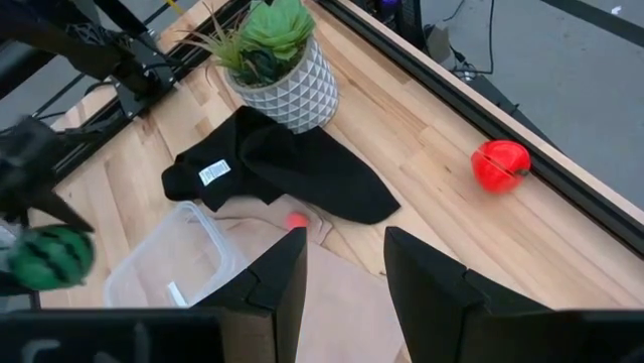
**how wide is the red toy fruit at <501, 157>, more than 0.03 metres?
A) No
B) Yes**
B

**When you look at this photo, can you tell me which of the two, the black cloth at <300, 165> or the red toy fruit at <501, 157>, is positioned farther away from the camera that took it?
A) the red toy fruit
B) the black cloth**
B

